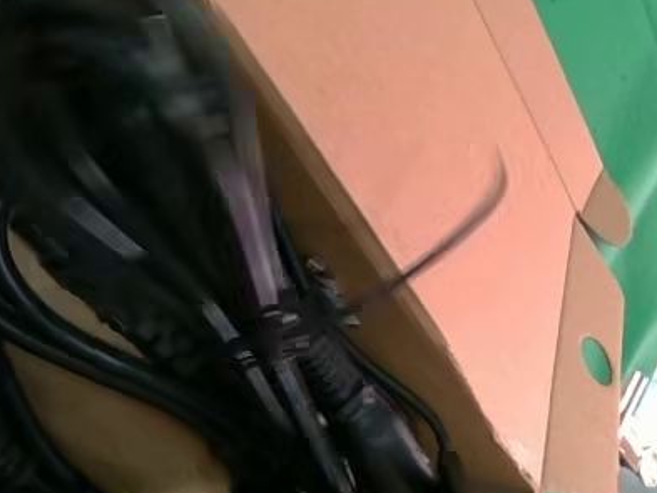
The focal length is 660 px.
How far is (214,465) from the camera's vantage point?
0.714 feet

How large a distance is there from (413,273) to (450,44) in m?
0.10

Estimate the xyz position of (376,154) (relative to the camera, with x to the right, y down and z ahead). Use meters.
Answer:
(0.016, -0.030, 0.212)

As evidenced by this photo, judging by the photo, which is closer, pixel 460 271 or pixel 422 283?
pixel 422 283

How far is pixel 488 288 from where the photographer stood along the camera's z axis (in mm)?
253

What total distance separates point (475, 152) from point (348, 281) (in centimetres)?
8.7

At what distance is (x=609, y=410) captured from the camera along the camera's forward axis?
12.35 inches

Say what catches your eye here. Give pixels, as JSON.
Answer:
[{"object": "cables", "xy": [136, 259]}]

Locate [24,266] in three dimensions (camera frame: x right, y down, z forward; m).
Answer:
(-0.080, 0.005, 0.174)

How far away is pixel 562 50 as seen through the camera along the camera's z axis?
1.211 feet

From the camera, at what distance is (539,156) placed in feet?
1.02

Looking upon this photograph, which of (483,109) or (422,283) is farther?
(483,109)

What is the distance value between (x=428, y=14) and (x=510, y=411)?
0.16m

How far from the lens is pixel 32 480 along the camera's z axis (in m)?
0.16

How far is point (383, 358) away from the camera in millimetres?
229

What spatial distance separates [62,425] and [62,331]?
0.03 meters

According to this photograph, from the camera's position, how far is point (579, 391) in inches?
11.75

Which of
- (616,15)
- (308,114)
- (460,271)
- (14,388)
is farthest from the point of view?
(616,15)
